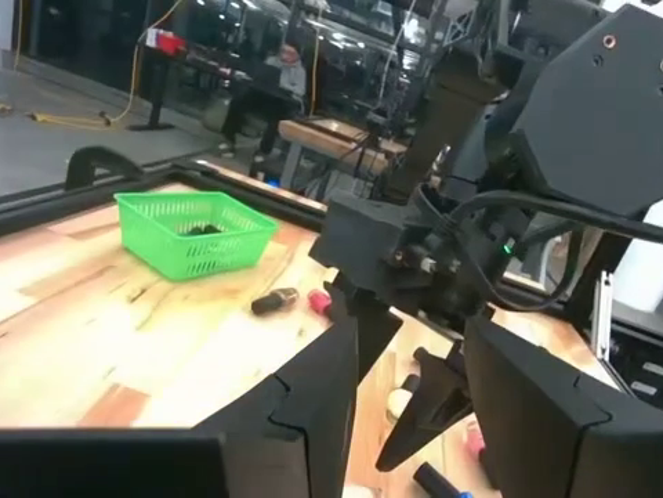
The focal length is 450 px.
Straight-line distance, the surface at <93, 399> to the surface at <17, 238>: 23.9 cm.
The surface at <40, 206> sits 51.6 cm from the camera.
The distance from the surface at <40, 206> to the surface at <555, 306> is 76.3 cm.
The distance from the camera to the surface at <351, 137> comes out to 215.1 cm.
The picture puts the surface at <93, 399> at a depth of 31.3 cm.
